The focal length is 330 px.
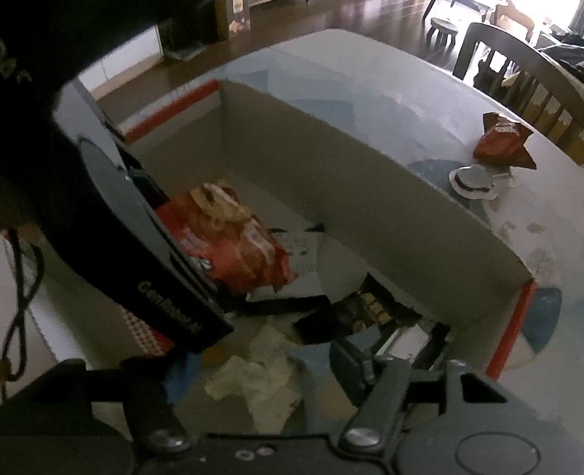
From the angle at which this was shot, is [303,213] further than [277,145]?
Yes

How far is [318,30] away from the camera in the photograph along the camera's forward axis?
2234 millimetres

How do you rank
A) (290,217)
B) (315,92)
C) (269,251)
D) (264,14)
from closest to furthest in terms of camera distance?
1. (269,251)
2. (290,217)
3. (315,92)
4. (264,14)

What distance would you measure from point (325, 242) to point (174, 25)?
2.155 meters

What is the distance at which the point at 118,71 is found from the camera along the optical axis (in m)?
1.637

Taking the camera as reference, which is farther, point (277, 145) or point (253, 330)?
point (277, 145)

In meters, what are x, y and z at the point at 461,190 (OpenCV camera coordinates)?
(0.201, -0.059, 0.354)

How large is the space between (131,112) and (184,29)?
0.778 meters

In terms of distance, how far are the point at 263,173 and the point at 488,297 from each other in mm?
231

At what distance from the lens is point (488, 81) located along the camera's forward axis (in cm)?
179.1

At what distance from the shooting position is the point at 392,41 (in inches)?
90.15

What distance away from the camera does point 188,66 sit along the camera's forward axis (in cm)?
181.5

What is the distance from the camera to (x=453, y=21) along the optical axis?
2542 mm

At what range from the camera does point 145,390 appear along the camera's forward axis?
0.069 metres

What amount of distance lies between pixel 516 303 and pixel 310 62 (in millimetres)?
456

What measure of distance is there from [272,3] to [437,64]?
4.856ft

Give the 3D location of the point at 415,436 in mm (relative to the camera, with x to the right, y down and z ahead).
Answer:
(25, 38, 53)

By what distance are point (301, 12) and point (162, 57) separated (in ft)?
4.420

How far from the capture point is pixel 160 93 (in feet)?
5.428

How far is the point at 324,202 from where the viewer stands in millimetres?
289

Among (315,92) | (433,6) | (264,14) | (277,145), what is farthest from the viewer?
(433,6)

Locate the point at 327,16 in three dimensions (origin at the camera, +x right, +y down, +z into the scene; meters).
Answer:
(0.350, -1.957, 2.452)

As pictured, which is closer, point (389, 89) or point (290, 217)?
point (290, 217)
